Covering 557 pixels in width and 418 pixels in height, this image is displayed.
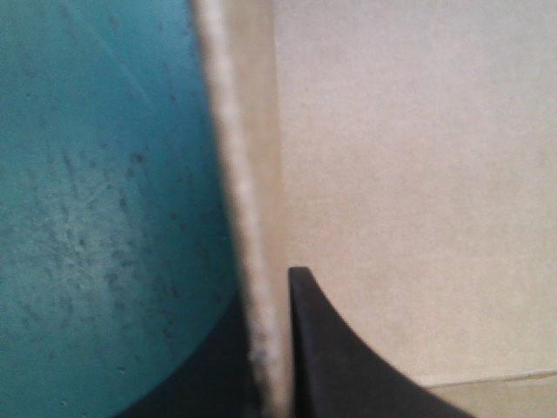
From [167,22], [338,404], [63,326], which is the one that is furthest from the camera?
[63,326]

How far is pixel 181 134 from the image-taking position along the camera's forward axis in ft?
0.55

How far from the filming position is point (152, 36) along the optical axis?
0.529 feet

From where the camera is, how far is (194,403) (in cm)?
6.1

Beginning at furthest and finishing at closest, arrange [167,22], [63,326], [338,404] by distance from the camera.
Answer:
[63,326], [167,22], [338,404]

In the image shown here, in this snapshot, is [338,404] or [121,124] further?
[121,124]

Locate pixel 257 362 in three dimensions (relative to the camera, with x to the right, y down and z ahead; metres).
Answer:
(-0.003, 0.030, 0.075)

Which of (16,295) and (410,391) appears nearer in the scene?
(410,391)

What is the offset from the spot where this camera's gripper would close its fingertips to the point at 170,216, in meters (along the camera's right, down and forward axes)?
(-0.044, -0.020, 0.055)

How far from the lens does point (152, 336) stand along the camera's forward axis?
0.19m

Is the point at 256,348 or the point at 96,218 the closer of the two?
the point at 256,348

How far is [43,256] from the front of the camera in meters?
0.18

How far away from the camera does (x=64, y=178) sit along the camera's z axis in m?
0.17

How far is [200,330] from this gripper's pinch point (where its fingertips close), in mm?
80

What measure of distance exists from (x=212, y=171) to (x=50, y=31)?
0.08m

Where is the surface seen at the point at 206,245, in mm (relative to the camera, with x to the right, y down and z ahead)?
(-28, 24, 178)

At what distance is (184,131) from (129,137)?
0.071 feet

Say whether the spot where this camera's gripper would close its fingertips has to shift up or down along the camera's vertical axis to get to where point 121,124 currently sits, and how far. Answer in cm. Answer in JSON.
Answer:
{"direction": "up", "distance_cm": 5.6}

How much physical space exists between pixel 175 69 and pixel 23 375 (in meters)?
0.15

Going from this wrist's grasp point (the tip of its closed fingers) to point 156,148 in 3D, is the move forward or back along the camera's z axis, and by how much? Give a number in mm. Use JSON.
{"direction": "forward", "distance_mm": 50}

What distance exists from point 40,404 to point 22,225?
8.1 cm

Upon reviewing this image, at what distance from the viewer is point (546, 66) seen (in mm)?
164

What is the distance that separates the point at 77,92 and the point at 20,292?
0.09 meters

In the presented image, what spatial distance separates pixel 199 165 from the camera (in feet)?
0.56

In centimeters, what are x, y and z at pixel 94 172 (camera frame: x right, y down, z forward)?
(-7.1, -0.6, 17.1)

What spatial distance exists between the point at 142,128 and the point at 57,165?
37mm

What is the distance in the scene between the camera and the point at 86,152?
6.67 inches
